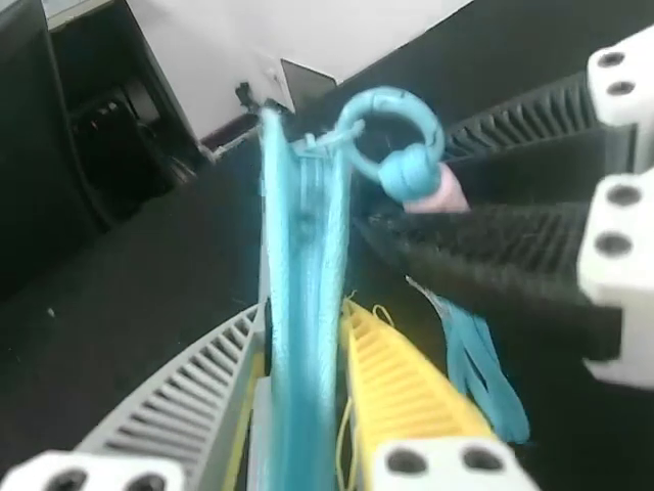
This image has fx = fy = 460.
**Question:** Note to self: check how much farther the spot at pixel (309, 231) is from the camera than the spot at pixel (376, 465). [m] Reply in plain English.
**Answer:** Around 0.062m, I think.

**Question:** Are the camera and the spot at pixel (598, 208) separated by more than 0.037m?
**Answer:** yes

**Question:** Compare the spot at pixel (632, 165) with the spot at pixel (150, 457): which one is closer to the camera? Reply in plain English.
**Answer:** The spot at pixel (150, 457) is nearer.

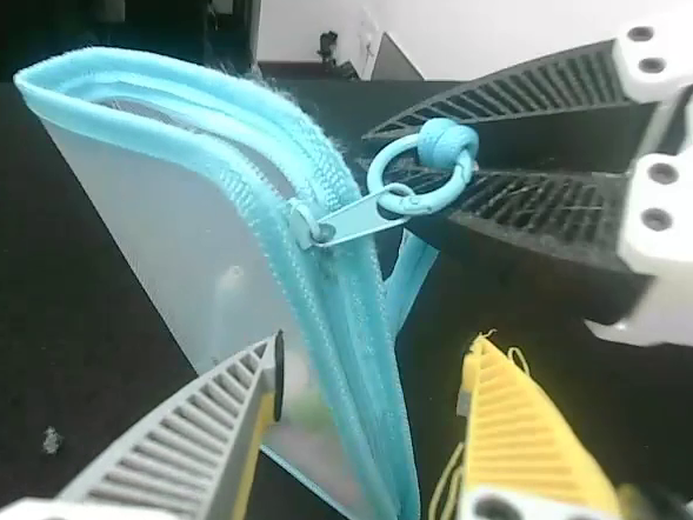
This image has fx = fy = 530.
**Question:** Are the camera and the spot at pixel (99, 334) separated by more than 0.7m?
**Answer:** no

**Question:** Compare the spot at pixel (620, 235) with the spot at pixel (487, 290): which one is closer to the camera? Reply in plain English.
**Answer:** The spot at pixel (620, 235) is nearer.

